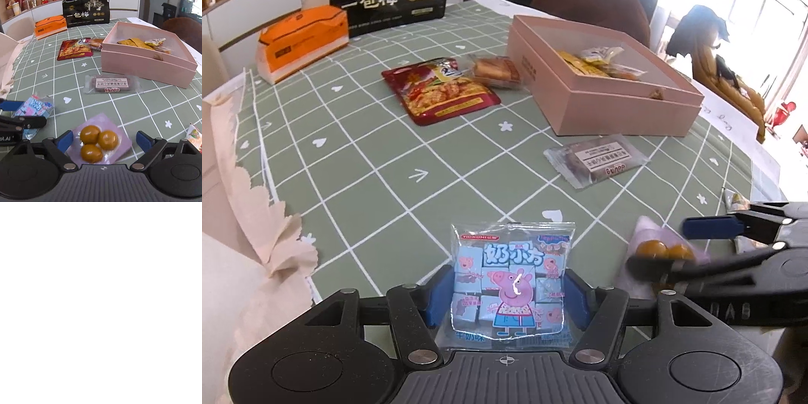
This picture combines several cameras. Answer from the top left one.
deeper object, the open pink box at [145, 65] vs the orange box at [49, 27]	the orange box
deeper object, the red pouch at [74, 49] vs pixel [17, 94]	the red pouch at [74, 49]
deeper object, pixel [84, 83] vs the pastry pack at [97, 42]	the pastry pack at [97, 42]
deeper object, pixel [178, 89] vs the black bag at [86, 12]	the black bag at [86, 12]
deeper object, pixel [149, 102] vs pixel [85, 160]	pixel [149, 102]
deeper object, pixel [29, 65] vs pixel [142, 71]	pixel [29, 65]
